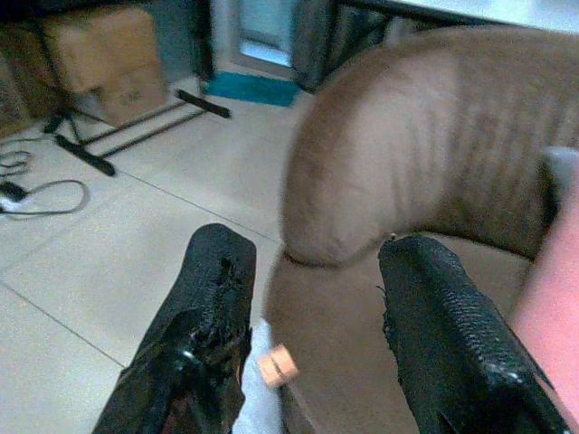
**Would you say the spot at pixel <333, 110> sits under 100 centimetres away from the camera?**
yes

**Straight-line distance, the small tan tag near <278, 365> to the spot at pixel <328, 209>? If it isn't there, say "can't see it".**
about 23.9 centimetres

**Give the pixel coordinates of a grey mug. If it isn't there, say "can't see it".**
can't see it

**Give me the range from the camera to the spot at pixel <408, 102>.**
about 59.7 centimetres

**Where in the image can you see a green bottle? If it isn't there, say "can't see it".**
can't see it

